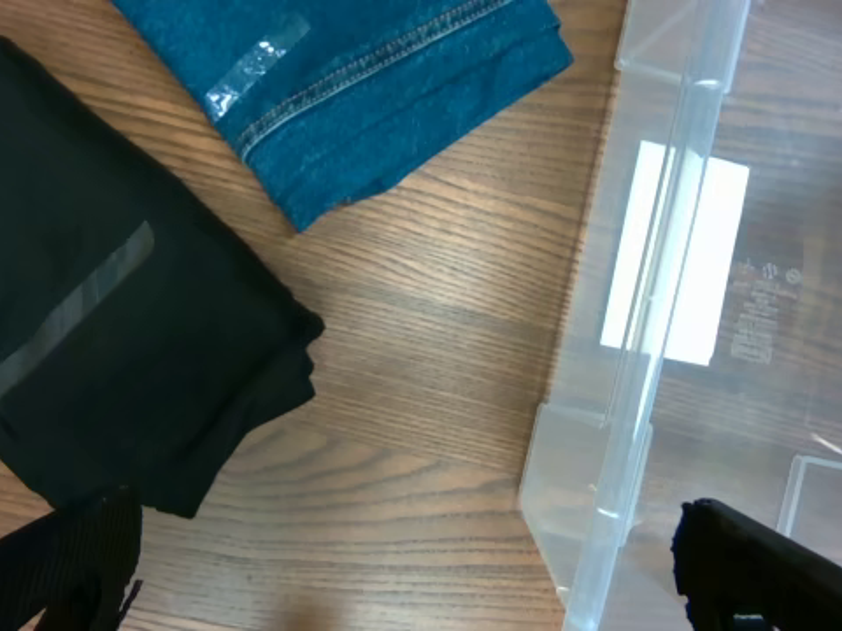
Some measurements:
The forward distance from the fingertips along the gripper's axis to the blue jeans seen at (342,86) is 9 inches.
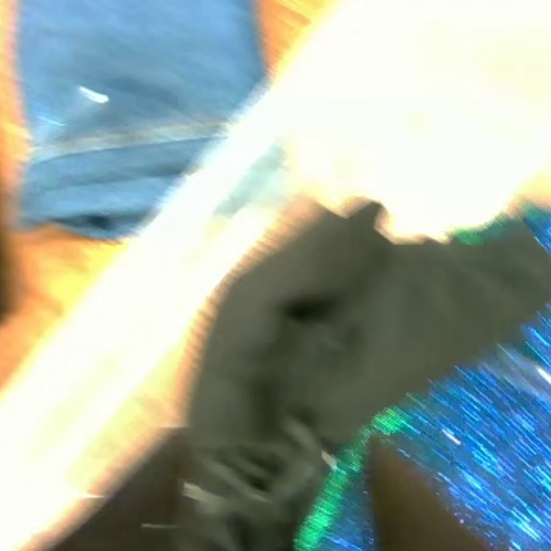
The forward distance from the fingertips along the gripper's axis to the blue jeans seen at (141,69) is 11 inches.
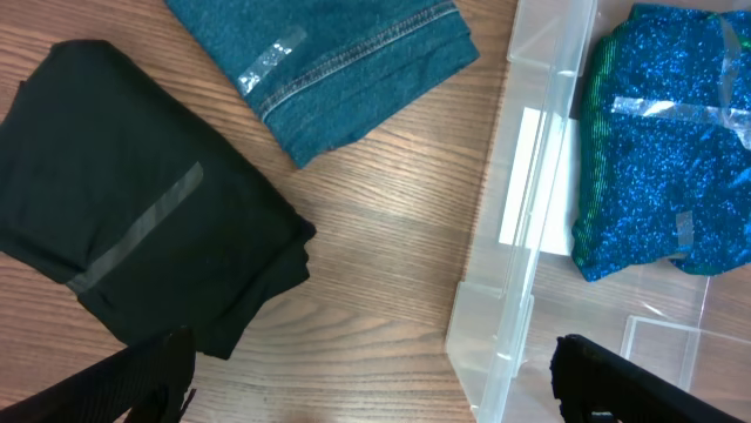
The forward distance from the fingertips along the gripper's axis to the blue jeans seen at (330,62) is 9 inches.
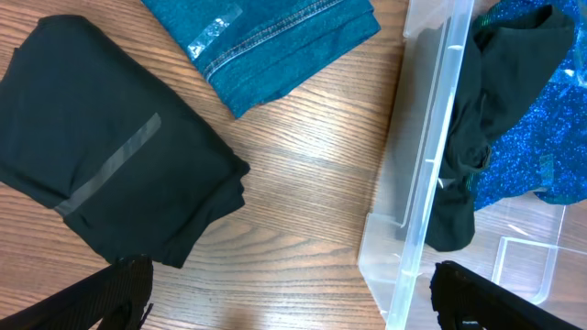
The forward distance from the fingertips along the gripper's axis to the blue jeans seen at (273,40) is 9 inches.
